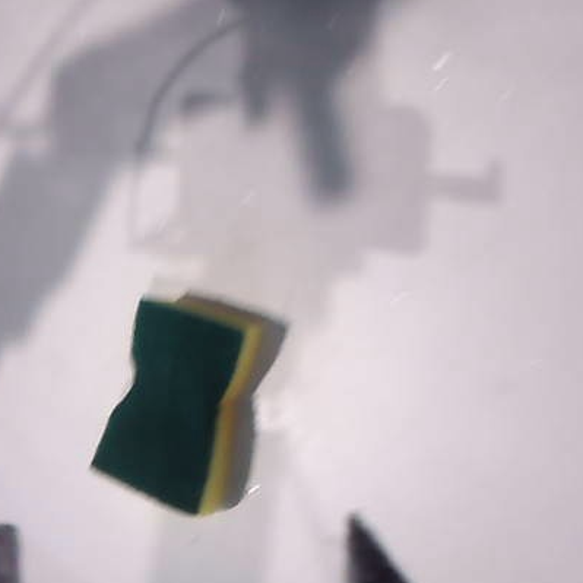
Determine if the end effector, advanced 13 cm along its pointing direction, would still be short of the sponge at (183, 406). Reply YES or NO.
YES
Which way is the sponge at (183, 406) from the fingertips, left or right, and how far? A rough figure will do.
Left 3 cm
